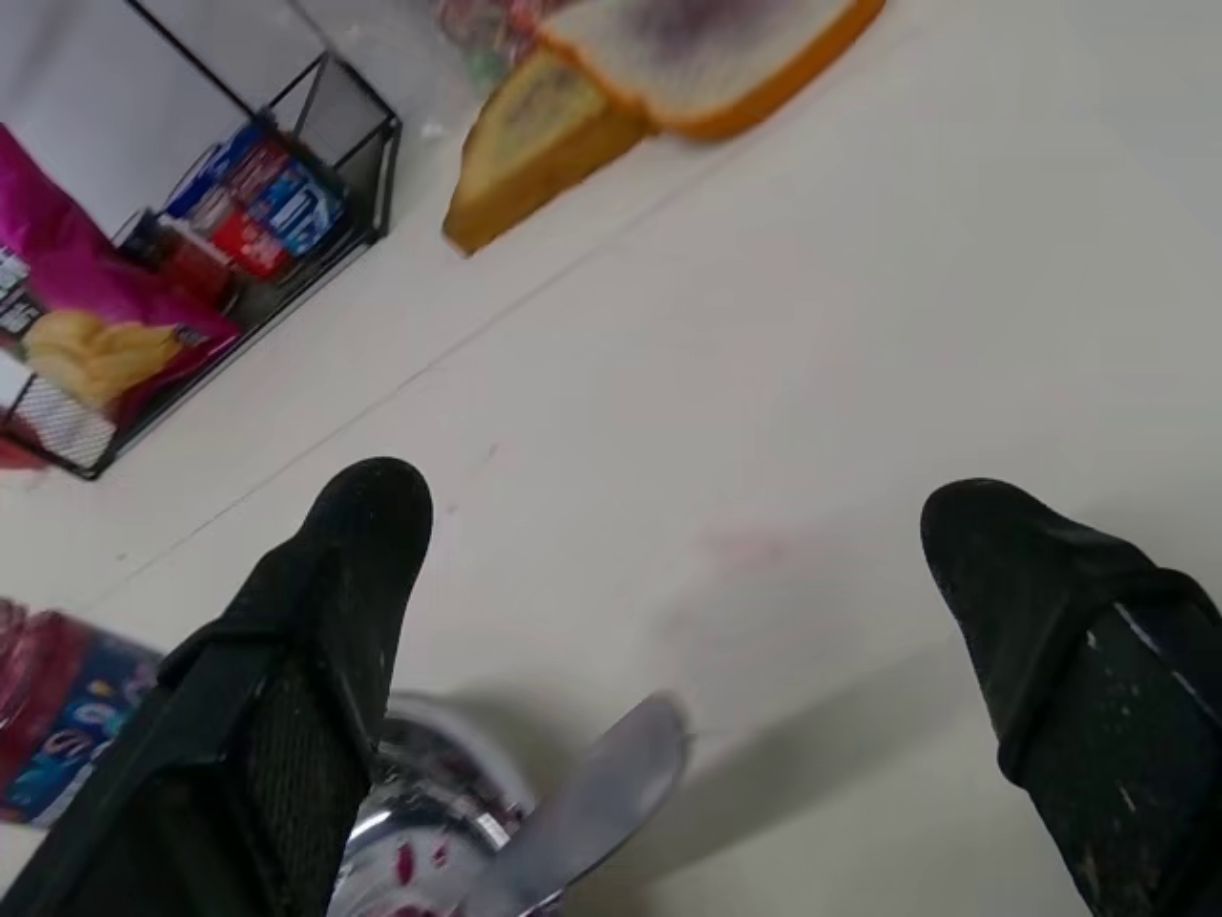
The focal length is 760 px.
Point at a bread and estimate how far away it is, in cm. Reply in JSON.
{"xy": [707, 67], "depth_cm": 27.9}
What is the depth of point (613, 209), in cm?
30.0
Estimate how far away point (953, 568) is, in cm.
9.6
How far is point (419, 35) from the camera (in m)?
0.426
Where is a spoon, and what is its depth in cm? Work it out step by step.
Pixel: (562, 854)
Edge pixels: (548, 796), (609, 856)
Apparent span = sqrt((609 - 548)**2 + (856 - 796)**2) = 86 px
True span ~ 1.5 cm
Distance = focal length * true span / apparent span = 760 * 1.5 / 86 = 13.3 cm
